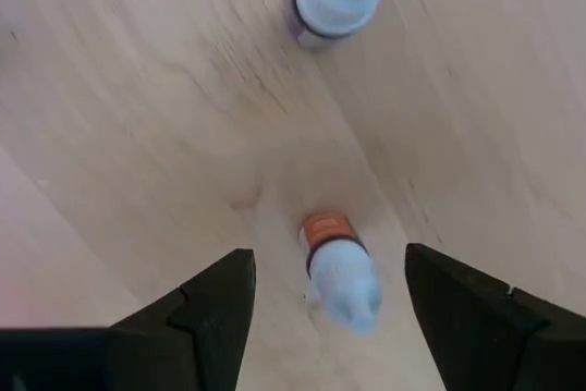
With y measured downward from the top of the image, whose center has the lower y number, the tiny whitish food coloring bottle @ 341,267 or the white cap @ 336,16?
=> the white cap
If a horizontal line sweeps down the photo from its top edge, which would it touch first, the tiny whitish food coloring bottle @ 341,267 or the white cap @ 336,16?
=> the white cap
